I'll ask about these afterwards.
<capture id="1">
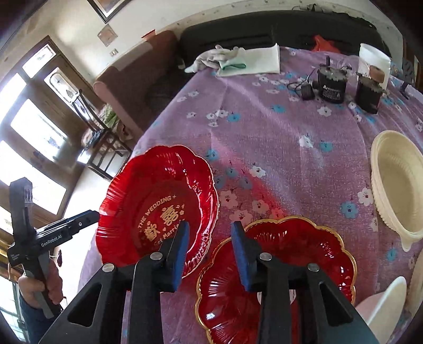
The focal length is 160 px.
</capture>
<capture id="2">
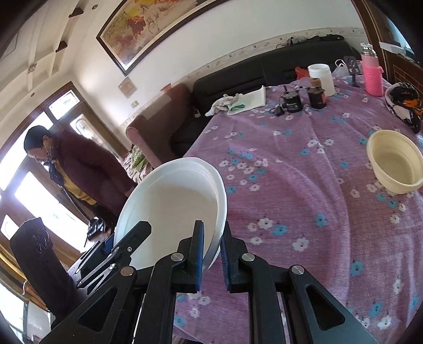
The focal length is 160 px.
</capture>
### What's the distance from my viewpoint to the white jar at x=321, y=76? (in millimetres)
348 mm.

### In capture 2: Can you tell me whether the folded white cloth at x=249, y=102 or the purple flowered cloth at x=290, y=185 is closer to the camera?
The purple flowered cloth.

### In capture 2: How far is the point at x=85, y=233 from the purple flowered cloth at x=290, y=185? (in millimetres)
3235 mm.

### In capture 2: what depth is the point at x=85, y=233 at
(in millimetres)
2226 mm.

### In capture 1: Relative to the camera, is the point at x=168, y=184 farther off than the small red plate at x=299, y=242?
Yes.

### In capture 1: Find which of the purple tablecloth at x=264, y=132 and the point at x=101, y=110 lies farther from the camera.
The point at x=101, y=110.

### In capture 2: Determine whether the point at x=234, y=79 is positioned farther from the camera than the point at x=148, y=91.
No.

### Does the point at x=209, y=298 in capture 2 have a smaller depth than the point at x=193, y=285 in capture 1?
No.

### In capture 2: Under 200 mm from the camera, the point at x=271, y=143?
No.

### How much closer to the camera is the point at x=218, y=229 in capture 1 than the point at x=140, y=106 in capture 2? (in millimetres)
2116 mm.

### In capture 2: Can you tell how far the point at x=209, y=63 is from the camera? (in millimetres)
1496 mm.

